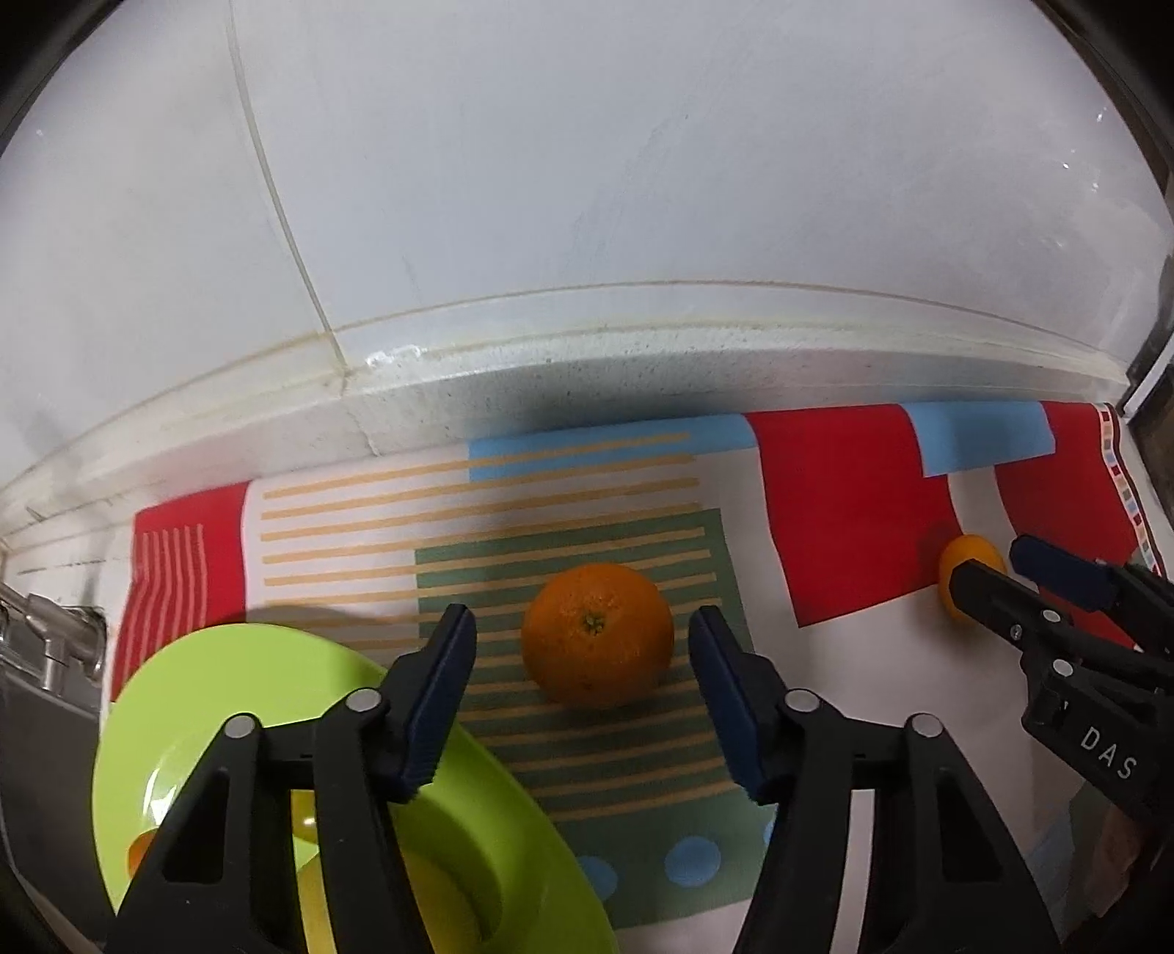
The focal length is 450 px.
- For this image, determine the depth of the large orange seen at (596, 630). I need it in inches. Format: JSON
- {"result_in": 4.2}
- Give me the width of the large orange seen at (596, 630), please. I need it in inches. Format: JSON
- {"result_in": 1.6}
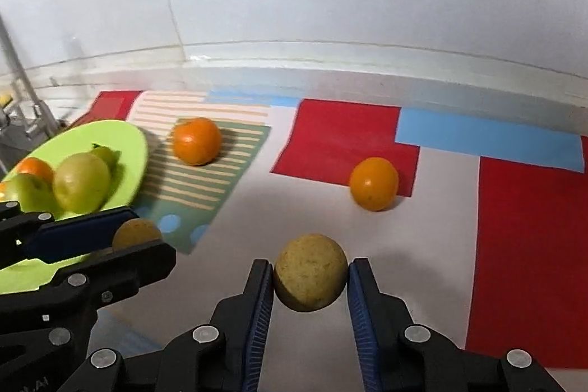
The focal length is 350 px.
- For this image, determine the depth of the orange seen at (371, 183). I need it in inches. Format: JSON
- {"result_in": 8.2}
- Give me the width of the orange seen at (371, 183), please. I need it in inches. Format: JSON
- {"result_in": 1.2}
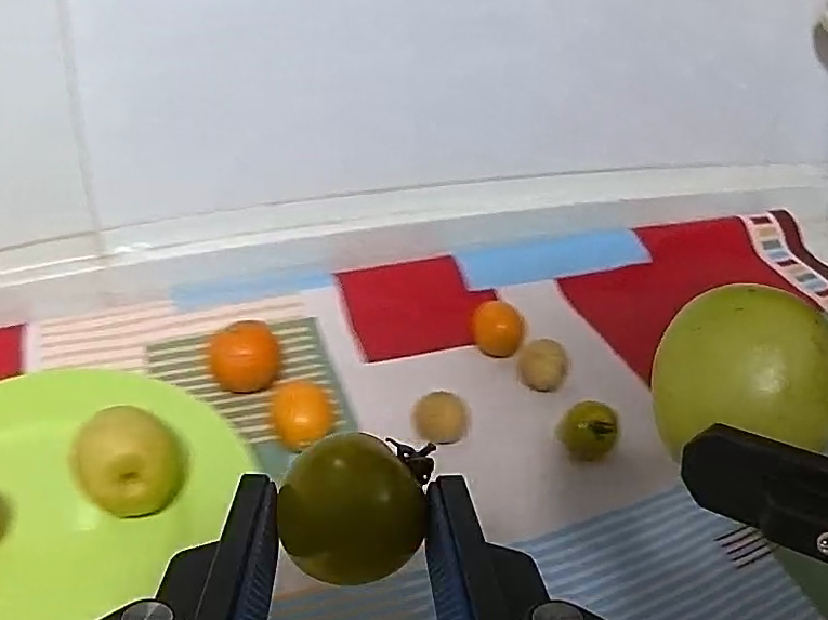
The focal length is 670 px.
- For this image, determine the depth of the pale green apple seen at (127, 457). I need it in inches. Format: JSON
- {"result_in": 10.4}
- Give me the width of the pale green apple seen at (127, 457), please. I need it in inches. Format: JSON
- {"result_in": 2.0}
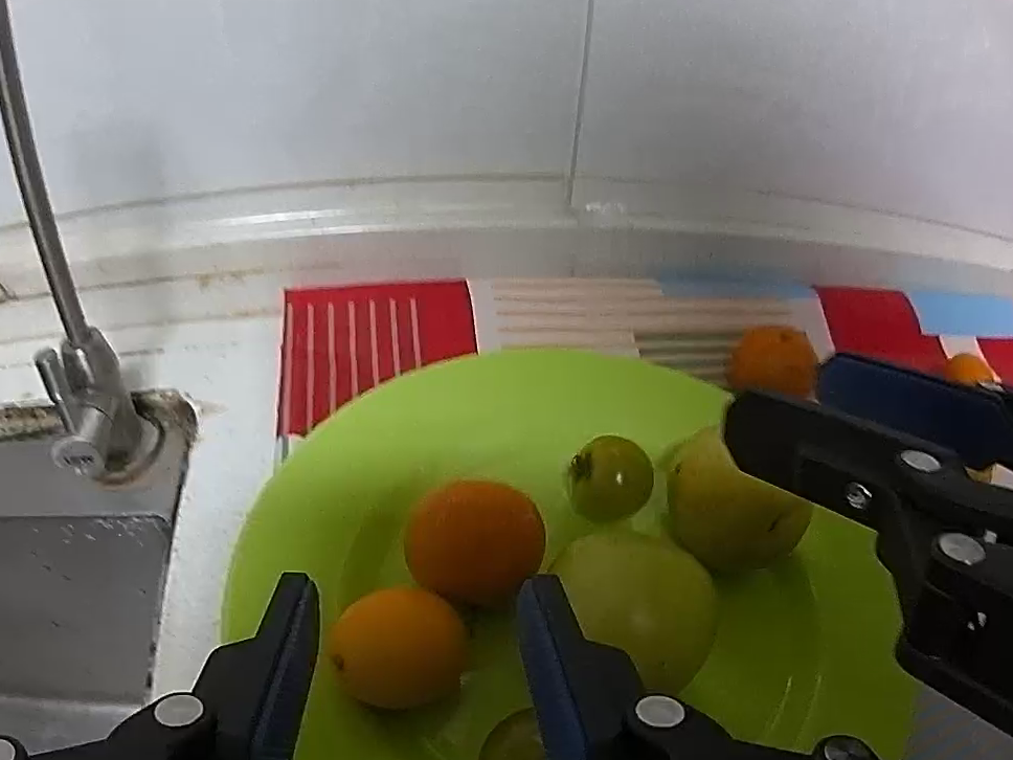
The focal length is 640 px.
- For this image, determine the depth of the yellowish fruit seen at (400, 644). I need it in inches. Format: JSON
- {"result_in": 5.9}
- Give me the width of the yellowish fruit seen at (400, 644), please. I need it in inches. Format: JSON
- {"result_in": 1.4}
